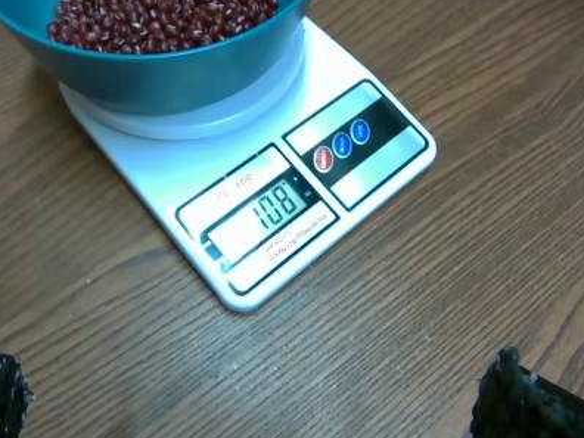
1. how far away is the display at (279, 204) from the camera in this shot
Approximately 250 mm.
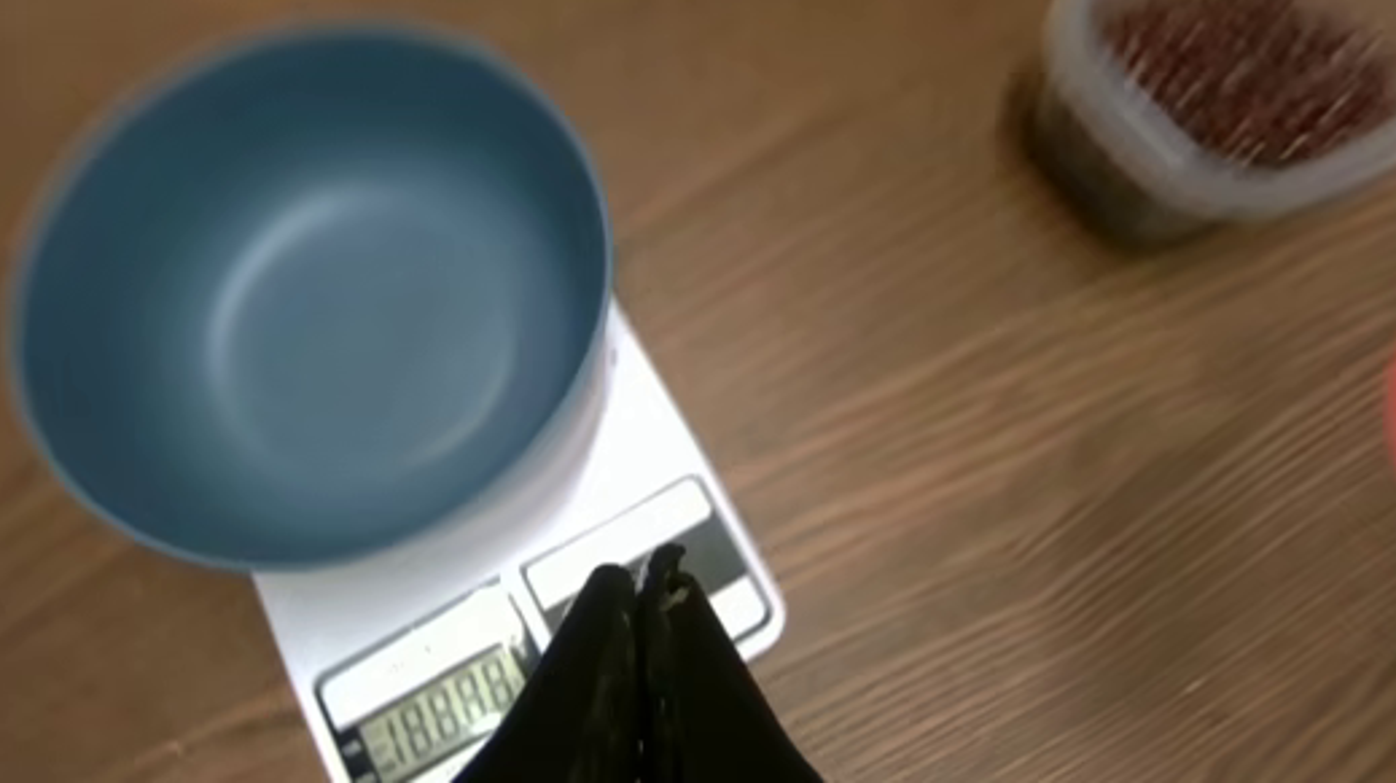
2. how far away is the scale from the camera in this shot
Approximately 282 mm.
